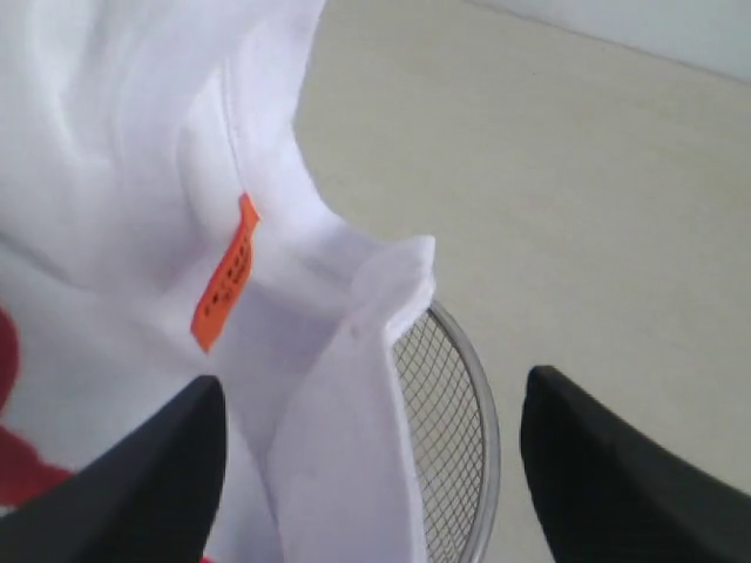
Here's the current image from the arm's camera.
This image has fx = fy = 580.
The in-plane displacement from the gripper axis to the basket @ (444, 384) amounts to 3.8 centimetres right and 10.0 centimetres down.
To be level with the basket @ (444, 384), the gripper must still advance 16.8 centimetres.
